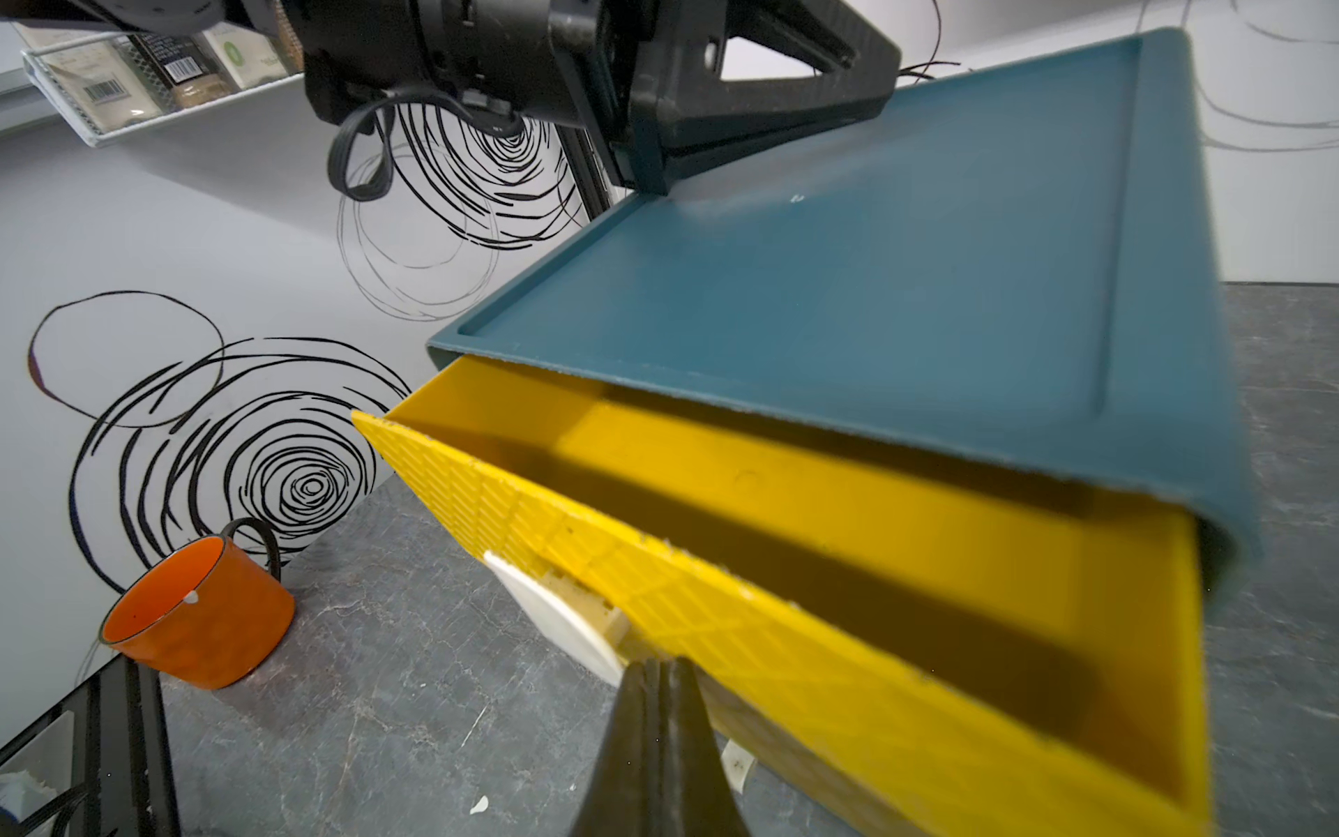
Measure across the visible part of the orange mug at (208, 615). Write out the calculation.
Real size ≈ 11.5 cm
Endpoints: (166, 557), (249, 671)
Size in pixels = √((249 − 166)² + (671 − 557)²) = 141 px
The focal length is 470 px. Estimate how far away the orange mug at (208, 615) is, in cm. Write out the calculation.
Distance = focal length × real size / size in pixels = 470 × 11.5 / 141 = 38.3 cm
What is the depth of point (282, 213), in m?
0.48
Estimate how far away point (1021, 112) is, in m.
0.14
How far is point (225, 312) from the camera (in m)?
0.47
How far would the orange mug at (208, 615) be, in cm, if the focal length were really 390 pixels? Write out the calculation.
Distance = focal length × real size / size in pixels = 390 × 11.5 / 141 = 31.8 cm
